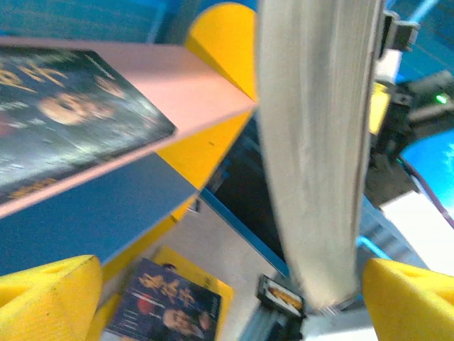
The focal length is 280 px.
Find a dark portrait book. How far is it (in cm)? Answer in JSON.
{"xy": [163, 305], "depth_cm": 55.7}
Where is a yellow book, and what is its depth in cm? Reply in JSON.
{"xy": [166, 256], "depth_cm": 66.1}
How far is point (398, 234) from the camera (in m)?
0.69
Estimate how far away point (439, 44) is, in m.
0.55
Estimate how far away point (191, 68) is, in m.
0.51
